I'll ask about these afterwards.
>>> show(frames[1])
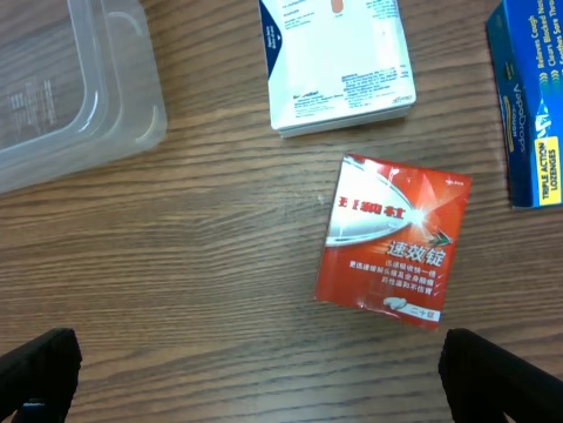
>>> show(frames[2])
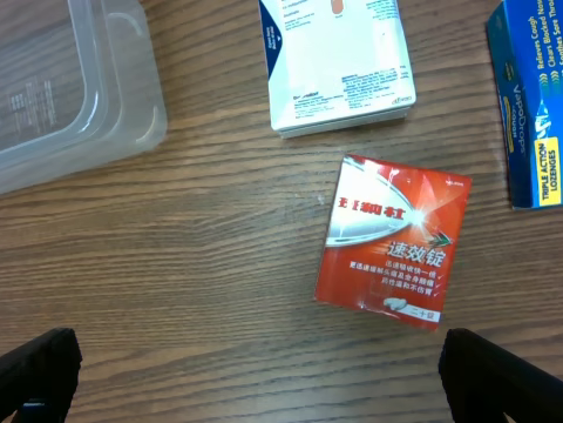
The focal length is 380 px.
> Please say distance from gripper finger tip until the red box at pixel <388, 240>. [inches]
5.5 inches
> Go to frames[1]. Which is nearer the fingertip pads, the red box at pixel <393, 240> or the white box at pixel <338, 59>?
the red box
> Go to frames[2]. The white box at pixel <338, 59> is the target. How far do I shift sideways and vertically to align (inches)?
right 1.8 inches; up 2.3 inches
